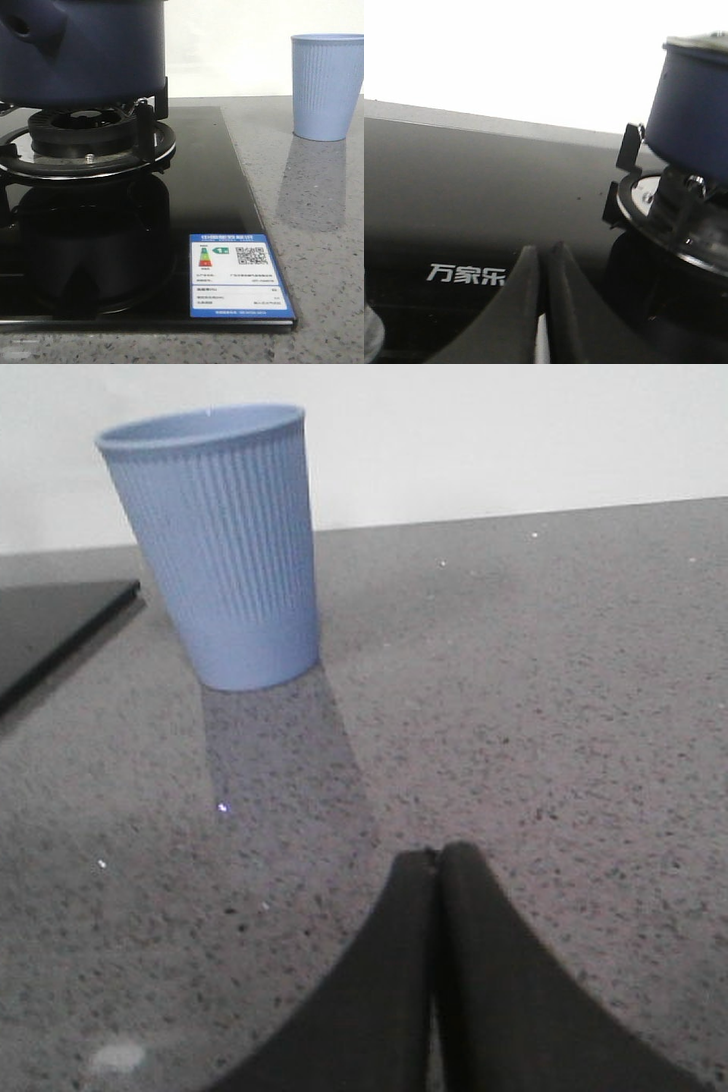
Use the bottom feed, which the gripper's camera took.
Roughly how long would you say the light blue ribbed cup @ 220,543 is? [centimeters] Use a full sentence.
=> From one end to the other, the light blue ribbed cup @ 220,543 is roughly 12.5 centimetres.
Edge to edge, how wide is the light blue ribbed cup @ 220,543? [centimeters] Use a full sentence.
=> The light blue ribbed cup @ 220,543 is roughly 6.7 centimetres across.
